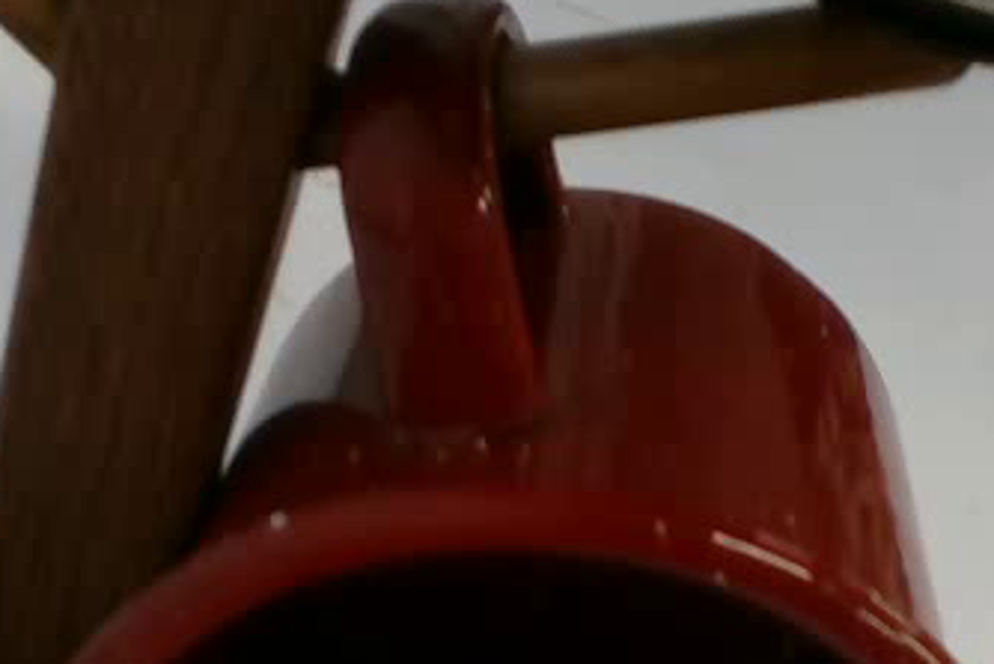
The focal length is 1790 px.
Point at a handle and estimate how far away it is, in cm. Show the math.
Location: (450, 215)
Opposite edges: (419, 2), (489, 425)
Size in the image = √((489 - 419)² + (425 - 2)²) = 429 px
True size ≈ 4.2 cm
Depth = focal length × true size / size in the image = 1790 × 4.2 / 429 = 17.5 cm
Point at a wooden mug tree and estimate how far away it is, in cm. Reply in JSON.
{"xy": [186, 37], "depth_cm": 16.3}
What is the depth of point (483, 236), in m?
0.165
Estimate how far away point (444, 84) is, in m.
0.167
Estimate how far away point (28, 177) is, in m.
0.414
